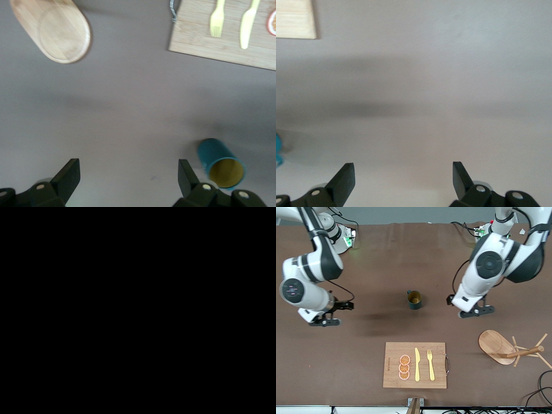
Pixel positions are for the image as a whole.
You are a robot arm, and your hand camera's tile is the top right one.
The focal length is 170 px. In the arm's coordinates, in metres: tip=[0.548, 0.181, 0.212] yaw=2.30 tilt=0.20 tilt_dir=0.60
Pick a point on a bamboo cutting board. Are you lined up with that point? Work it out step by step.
Bamboo cutting board: pixel (295, 19)
Spot straight below the gripper: (411, 101)
Error right in the picture ~ -0.215 m
Error up in the picture ~ 0.165 m
Picture right, in the arm's axes = (cos(yaw), sin(yaw)) = (cos(2.30), sin(2.30)) = (-0.666, 0.746)
Picture up, in the arm's axes = (-sin(yaw), cos(yaw)) = (-0.746, -0.666)
Move = error right * picture right + error up * picture up = -0.215 * (-0.666, 0.746) + 0.165 * (-0.746, -0.666) = (0.020, -0.270) m
New position = tip + move = (0.548, 0.181) + (0.020, -0.270) = (0.568, -0.089) m
Length of the move = sqrt(0.020**2 + (-0.270)**2) = 0.271 m
Lined up (within 0.02 m)? 0.271 >= 0.02, so no
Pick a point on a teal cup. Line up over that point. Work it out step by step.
Teal cup: pixel (278, 148)
Spot straight below the gripper: (411, 101)
Error right in the picture ~ -0.318 m
Error up in the picture ~ -0.111 m
Picture right, in the arm's axes = (cos(yaw), sin(yaw)) = (cos(2.30), sin(2.30)) = (-0.666, 0.746)
Picture up, in the arm's axes = (-sin(yaw), cos(yaw)) = (-0.746, -0.666)
Move = error right * picture right + error up * picture up = -0.318 * (-0.666, 0.746) + (-0.111) * (-0.746, -0.666) = (0.295, -0.163) m
New position = tip + move = (0.548, 0.181) + (0.295, -0.163) = (0.843, 0.018) m
Length of the move = sqrt(0.295**2 + (-0.163)**2) = 0.337 m
Lined up before moving (within 0.02 m)? 0.337 >= 0.02, so no
